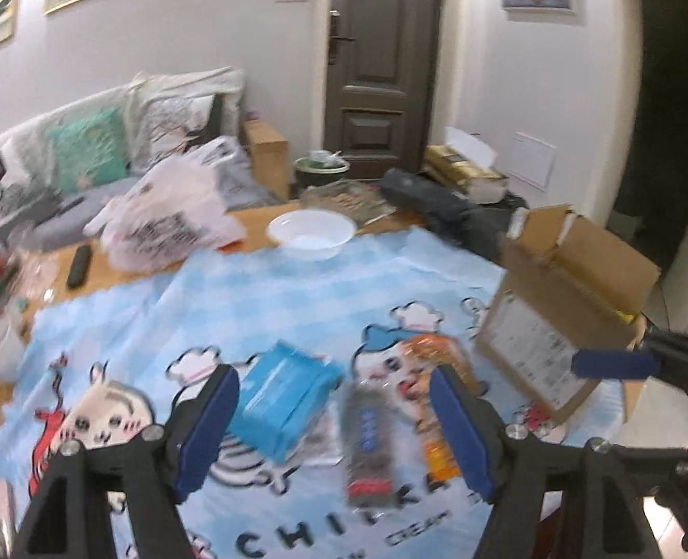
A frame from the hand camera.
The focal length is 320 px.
Query: In the actual world, the spot at x=418, y=56 is how far from the spot at x=194, y=62 (cm)?
Result: 152.2
Query: Estimate, in the real 3D scene, the distance from the spot at x=117, y=172 to the brown cardboard box at x=564, y=307. (Unit: cm)
Result: 167.0
Query: What is the distance between the camera and the light-blue soft pack (cm)?
Result: 24.5
Query: Is the spot at x=254, y=384 or is the spot at x=533, y=110 the farther one from the camera?
Result: spot at x=533, y=110
Query: Where in the image can you see an orange packet?
Result: x=421, y=401
